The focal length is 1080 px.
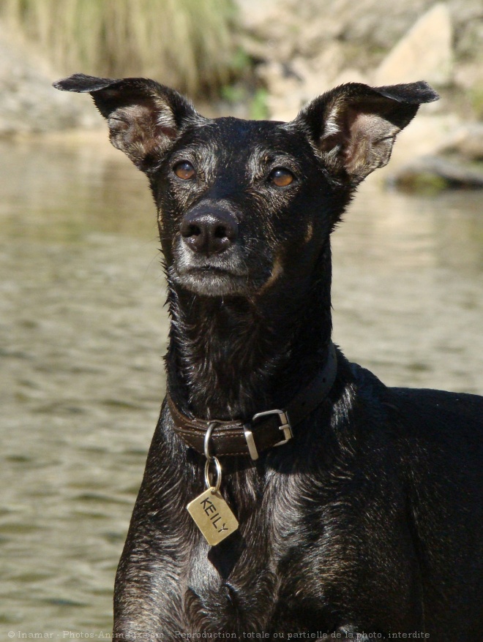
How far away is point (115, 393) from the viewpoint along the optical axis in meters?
6.78

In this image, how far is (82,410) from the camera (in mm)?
6422

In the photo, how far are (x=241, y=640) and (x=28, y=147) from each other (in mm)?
17071

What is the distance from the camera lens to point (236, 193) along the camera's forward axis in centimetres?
368

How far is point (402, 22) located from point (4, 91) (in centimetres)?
1048

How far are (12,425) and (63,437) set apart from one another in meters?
0.33

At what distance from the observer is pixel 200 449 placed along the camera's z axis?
352 cm

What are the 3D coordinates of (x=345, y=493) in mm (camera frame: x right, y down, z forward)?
(330, 551, 3428)

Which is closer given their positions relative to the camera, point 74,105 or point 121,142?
point 121,142

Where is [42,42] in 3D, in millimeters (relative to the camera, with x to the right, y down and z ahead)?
(-4145, -5803, 22391)

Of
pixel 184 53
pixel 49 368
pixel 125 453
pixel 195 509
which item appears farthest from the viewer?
pixel 184 53

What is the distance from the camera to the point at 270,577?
330 centimetres

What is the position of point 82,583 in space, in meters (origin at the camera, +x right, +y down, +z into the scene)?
(-0.66, 1.09, 4.45)

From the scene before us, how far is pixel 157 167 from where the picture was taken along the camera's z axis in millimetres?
4117

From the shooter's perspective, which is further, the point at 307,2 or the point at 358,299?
the point at 307,2

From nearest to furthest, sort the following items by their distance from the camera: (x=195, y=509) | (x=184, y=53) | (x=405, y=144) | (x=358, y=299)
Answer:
(x=195, y=509), (x=358, y=299), (x=405, y=144), (x=184, y=53)

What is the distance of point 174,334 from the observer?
384 cm

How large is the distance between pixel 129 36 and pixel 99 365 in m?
17.4

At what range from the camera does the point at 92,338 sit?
7.96 meters

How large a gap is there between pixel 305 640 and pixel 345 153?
1837 millimetres

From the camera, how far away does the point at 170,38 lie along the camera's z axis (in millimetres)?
23578

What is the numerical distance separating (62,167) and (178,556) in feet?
47.8

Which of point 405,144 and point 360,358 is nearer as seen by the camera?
point 360,358
